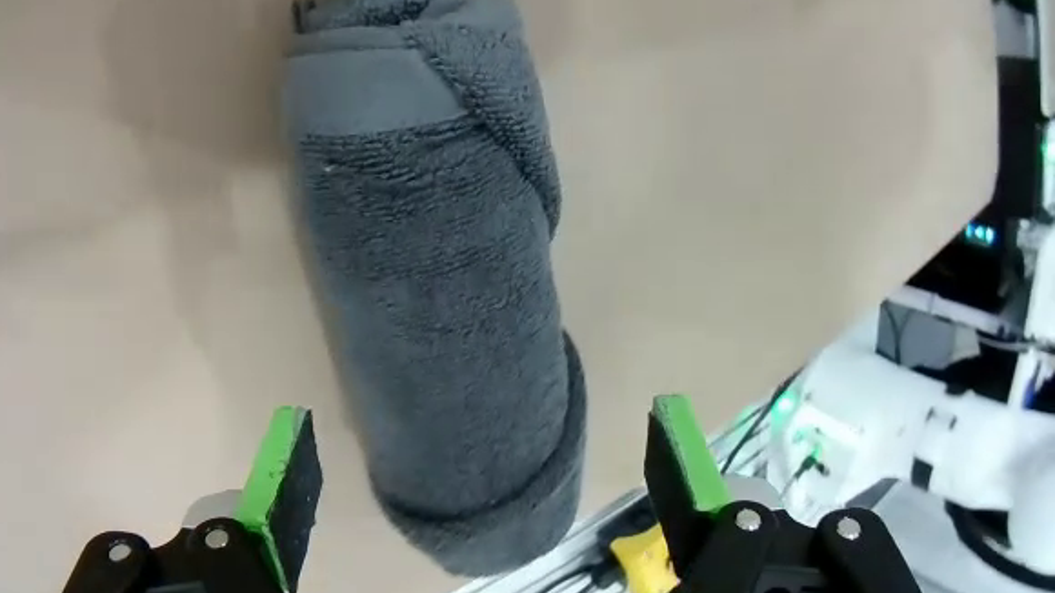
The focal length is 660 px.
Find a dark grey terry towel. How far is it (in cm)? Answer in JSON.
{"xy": [413, 113], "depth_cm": 16.4}
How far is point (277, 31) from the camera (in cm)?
21.0
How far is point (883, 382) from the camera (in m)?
0.605
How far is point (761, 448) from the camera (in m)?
0.644
